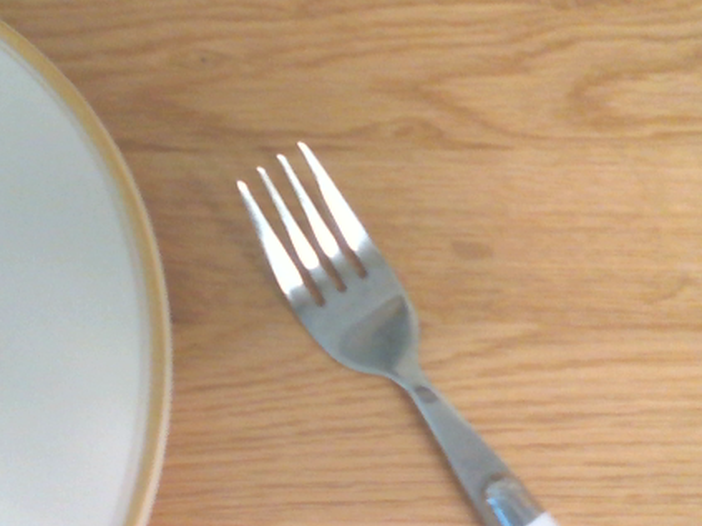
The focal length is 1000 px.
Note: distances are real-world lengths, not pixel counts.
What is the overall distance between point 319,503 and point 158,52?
12.9cm

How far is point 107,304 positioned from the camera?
0.234m

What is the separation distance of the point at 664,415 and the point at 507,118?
87 millimetres

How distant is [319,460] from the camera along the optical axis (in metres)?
0.242

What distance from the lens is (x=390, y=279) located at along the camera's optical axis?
25.8cm

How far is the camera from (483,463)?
0.239 metres

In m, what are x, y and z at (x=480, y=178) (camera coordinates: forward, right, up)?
(0.269, 0.034, 0.022)

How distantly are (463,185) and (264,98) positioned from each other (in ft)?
0.193

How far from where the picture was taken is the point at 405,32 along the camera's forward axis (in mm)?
281

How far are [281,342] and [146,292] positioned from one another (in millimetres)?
38

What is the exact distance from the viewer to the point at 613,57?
28.2 centimetres

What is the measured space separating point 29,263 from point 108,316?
0.026 meters

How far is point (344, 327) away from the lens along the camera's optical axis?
25.3 cm

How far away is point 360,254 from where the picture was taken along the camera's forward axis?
26.1 cm

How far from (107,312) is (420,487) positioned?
8.5cm

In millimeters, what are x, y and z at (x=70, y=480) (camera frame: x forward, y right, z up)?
(220, -62, -48)

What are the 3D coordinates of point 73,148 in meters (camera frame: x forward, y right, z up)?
(0.247, -0.069, 0.029)

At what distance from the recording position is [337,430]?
0.245 m
